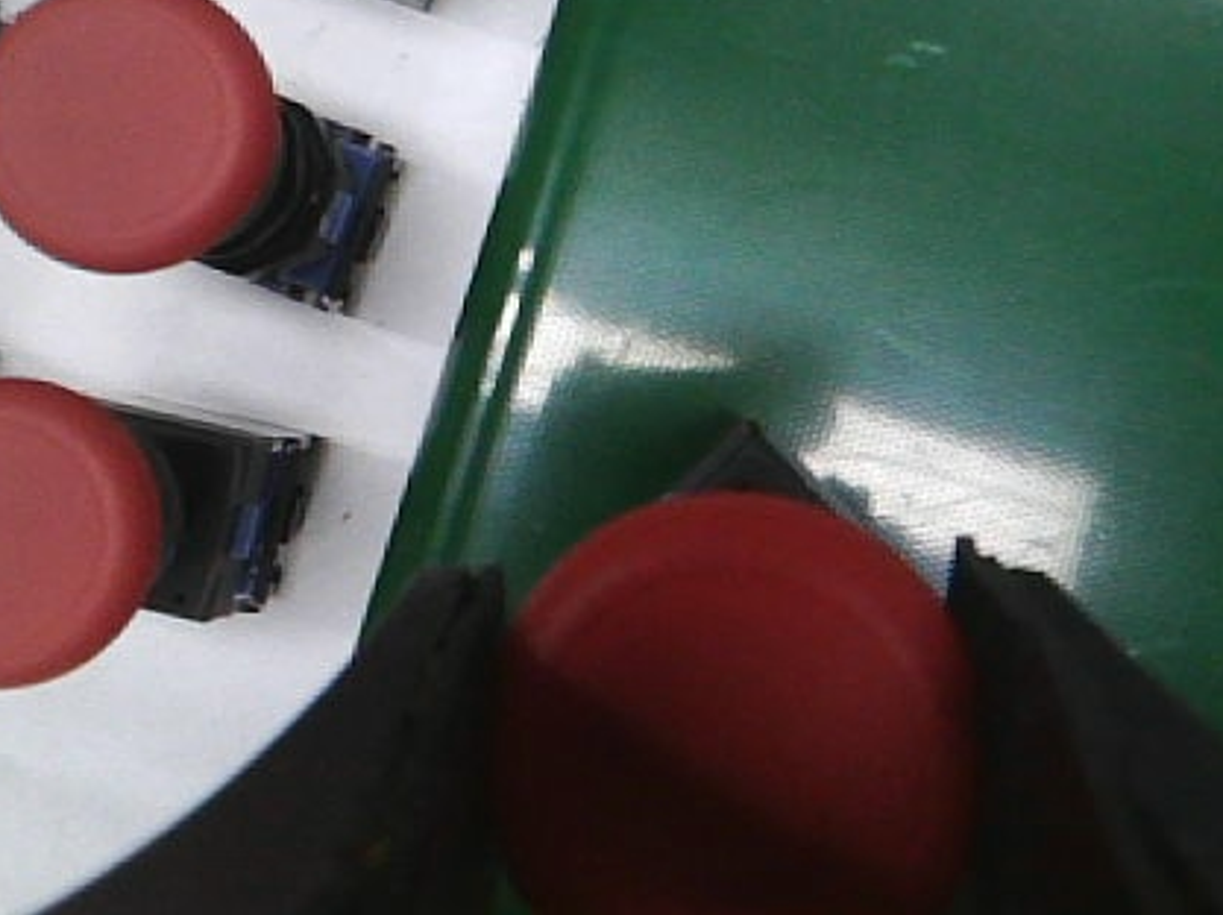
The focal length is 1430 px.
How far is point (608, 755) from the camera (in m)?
0.109
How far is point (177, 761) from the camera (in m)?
0.248
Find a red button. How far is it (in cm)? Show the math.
Pixel: (4, 526)
Edge pixels: (5, 379), (5, 684)
Size in the image = 684 - 379 = 305 px
Actual size ≈ 3.7 cm
Distance from the camera = focal length · actual size / size in the image = 1430 · 3.7 / 305 = 17.3 cm
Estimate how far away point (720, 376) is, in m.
0.184
